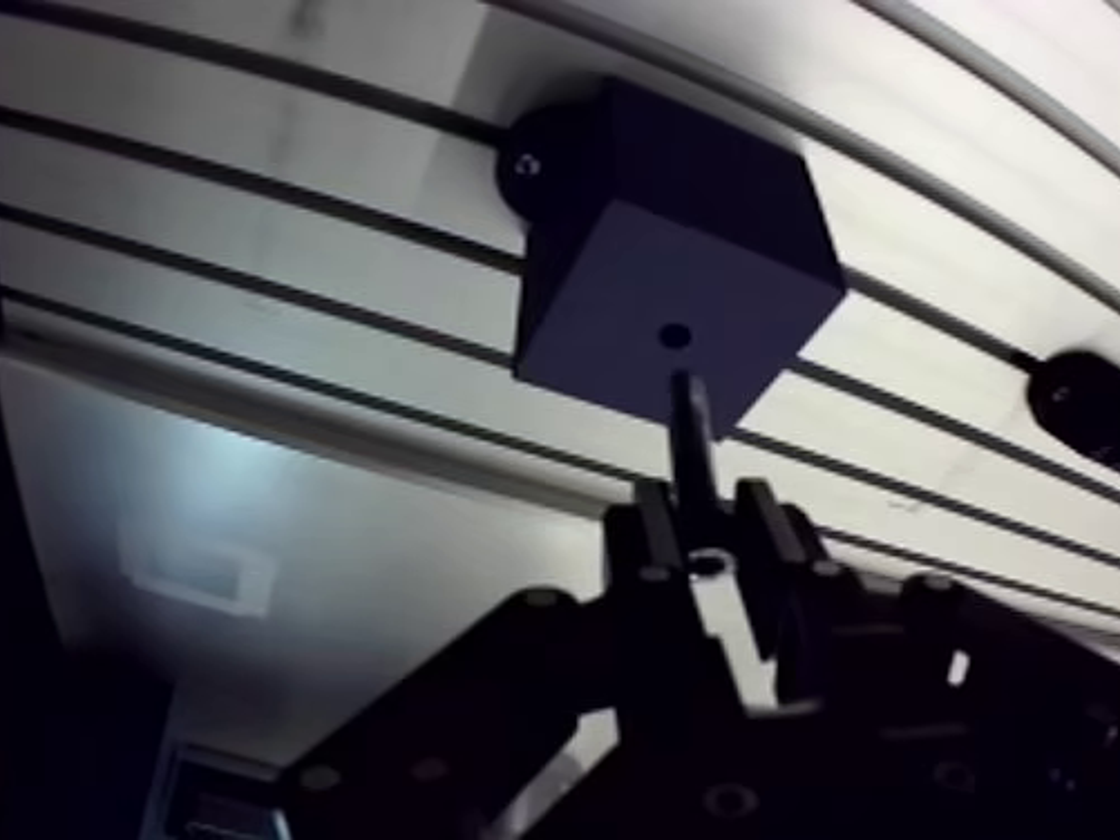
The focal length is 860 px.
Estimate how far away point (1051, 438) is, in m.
0.378
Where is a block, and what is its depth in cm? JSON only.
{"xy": [662, 233], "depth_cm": 21.9}
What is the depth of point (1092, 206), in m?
0.272
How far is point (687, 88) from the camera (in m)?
0.258
